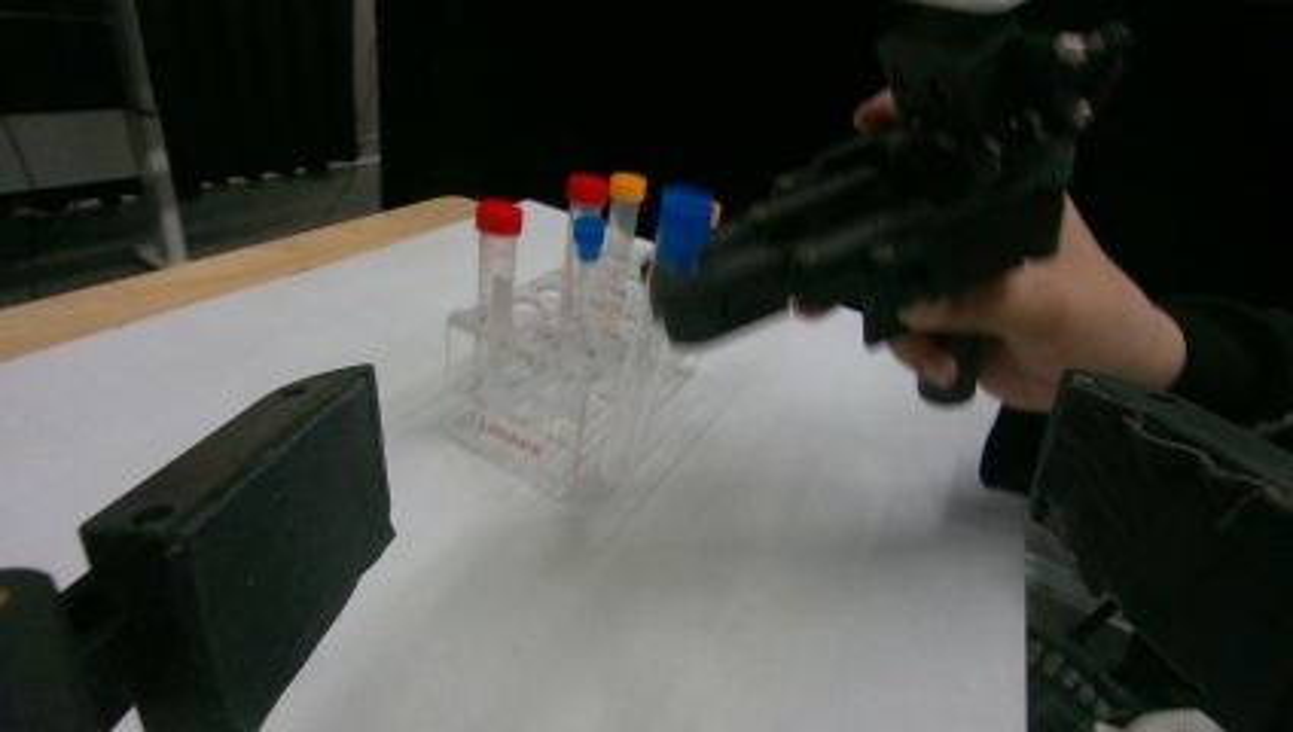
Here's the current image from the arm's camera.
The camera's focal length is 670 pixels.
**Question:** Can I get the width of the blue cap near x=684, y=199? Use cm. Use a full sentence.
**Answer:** The estimated width of the blue cap near x=684, y=199 is 1.5 cm.

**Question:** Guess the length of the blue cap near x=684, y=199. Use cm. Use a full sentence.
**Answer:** A ruler laid along the blue cap near x=684, y=199 would read about 2.6 cm.

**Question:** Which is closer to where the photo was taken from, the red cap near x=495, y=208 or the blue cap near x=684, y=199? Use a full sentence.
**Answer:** Measured from the camera, the closer of the red cap near x=495, y=208 and the blue cap near x=684, y=199 is the blue cap.

